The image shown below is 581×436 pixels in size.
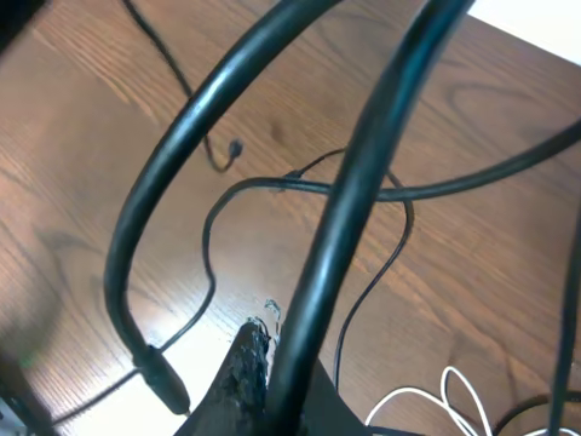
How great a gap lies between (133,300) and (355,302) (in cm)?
27.3

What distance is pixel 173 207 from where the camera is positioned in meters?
0.51

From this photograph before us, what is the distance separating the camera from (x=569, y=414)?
41.3cm

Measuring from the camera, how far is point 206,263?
485 mm

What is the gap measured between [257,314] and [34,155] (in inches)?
15.79

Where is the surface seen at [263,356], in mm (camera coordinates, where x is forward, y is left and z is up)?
(74, 5, -26)

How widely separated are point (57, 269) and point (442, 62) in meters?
0.57

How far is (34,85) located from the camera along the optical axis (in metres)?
0.57

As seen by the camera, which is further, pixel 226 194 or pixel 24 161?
pixel 24 161

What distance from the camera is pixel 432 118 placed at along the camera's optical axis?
495 millimetres

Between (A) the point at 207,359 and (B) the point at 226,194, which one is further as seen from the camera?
(B) the point at 226,194

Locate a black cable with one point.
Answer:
[363,182]

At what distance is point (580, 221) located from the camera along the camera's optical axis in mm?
452

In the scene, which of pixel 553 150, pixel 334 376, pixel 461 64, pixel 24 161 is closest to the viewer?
pixel 334 376

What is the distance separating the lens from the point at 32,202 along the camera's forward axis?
0.53 metres

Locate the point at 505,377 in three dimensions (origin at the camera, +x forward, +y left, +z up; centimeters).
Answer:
(42.6, -22.4, -16.7)

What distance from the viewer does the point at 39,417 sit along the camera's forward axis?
1.523ft

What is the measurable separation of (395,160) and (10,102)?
1.888 feet
